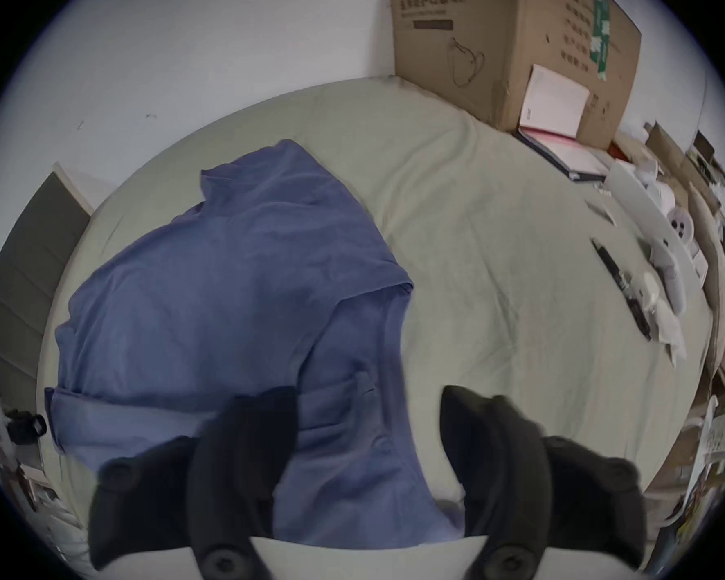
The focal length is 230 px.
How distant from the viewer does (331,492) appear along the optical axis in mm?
114

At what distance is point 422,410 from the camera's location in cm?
13.9

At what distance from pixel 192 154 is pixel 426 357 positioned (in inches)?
26.42

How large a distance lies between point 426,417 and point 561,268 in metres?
0.20

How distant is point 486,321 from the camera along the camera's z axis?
163 millimetres

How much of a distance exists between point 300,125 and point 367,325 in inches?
16.66

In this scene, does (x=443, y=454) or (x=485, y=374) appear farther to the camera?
(x=485, y=374)

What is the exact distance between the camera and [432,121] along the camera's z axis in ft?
1.12

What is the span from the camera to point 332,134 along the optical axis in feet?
1.09

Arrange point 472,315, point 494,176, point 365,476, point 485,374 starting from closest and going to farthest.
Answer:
point 365,476 → point 485,374 → point 472,315 → point 494,176

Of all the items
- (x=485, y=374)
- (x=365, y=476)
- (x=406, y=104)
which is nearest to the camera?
(x=365, y=476)

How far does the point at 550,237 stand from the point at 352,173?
0.24m

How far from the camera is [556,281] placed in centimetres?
17.2

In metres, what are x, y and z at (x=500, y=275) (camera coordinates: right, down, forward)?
(0.121, -0.013, 0.181)

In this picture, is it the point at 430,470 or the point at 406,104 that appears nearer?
the point at 430,470

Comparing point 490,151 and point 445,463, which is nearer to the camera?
point 445,463

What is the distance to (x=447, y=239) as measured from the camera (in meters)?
0.20

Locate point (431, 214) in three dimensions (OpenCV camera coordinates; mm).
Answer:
(69, -76, 219)

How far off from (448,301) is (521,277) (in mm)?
80

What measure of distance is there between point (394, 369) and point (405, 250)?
103 millimetres

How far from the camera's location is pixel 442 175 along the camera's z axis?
251 millimetres

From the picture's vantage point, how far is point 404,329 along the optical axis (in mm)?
168

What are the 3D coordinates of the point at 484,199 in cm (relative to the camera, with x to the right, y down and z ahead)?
(13.8, -10.3, 22.8)
